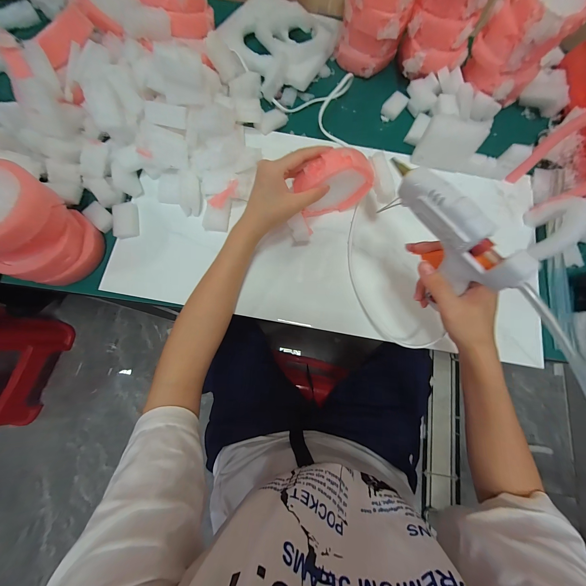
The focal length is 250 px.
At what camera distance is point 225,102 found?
1.080 ft

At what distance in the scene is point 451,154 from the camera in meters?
0.36

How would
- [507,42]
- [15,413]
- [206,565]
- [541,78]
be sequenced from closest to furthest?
[206,565] < [507,42] < [541,78] < [15,413]

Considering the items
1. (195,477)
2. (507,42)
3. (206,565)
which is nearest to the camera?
(206,565)

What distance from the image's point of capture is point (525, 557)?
0.20 meters

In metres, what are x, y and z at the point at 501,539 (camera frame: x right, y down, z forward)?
(0.178, 0.211, 0.214)

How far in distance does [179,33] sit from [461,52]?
437 mm

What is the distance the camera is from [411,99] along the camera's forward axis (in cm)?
41.9

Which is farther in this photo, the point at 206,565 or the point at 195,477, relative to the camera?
the point at 195,477

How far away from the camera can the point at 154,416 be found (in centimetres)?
24.6

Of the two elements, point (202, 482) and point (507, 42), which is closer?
point (202, 482)

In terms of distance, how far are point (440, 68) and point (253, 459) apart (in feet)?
2.28

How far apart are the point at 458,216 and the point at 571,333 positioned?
316 millimetres

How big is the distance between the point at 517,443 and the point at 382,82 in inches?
22.20

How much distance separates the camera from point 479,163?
369 millimetres

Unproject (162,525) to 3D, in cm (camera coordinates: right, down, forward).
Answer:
(-9.5, 16.9, 18.2)

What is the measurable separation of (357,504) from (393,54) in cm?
65.9

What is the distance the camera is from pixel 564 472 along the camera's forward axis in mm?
961

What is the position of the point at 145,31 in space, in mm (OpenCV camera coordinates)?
(-206, -366, 350)

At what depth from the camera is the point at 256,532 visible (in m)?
0.20

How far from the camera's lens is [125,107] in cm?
32.7

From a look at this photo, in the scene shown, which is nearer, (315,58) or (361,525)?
(361,525)

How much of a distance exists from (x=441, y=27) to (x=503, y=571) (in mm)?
642
